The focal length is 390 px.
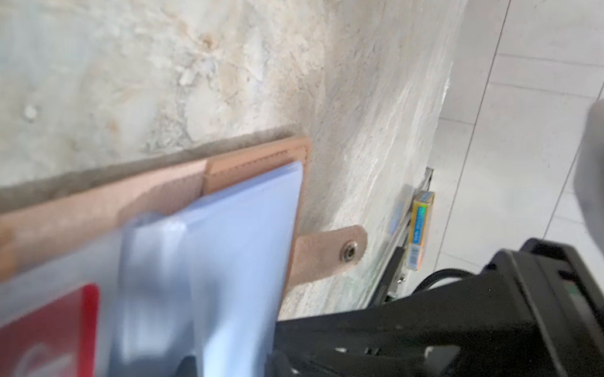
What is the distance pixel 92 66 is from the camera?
0.05 metres

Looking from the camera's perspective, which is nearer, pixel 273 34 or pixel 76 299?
pixel 76 299

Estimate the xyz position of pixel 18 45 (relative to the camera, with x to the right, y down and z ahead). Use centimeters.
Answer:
(-3.7, -1.7, 4.4)

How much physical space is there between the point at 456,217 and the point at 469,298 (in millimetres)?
588

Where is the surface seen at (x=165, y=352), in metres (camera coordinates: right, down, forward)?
(-0.032, 0.035, 0.089)

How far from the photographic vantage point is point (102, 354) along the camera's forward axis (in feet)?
0.23

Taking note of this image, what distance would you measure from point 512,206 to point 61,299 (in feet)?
2.28

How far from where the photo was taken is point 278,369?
90 millimetres

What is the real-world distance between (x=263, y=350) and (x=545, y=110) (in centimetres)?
59.3

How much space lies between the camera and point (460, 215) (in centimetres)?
69.5

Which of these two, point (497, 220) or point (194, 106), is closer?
point (194, 106)

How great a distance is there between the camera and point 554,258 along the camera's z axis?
0.16m

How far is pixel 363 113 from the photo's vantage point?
8.17 inches

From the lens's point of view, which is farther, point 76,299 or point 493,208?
point 493,208

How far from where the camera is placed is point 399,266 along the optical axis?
18.88 inches

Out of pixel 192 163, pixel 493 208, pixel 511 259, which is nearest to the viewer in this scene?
pixel 192 163

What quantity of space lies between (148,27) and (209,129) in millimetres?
29

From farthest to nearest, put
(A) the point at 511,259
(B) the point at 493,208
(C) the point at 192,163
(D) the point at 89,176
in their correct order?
(B) the point at 493,208
(A) the point at 511,259
(C) the point at 192,163
(D) the point at 89,176

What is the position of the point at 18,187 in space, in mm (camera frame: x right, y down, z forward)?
(-40, 0, 49)

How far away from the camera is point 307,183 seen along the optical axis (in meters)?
0.16

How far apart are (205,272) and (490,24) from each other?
60.2 cm

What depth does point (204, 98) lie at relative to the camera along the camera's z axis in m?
0.08
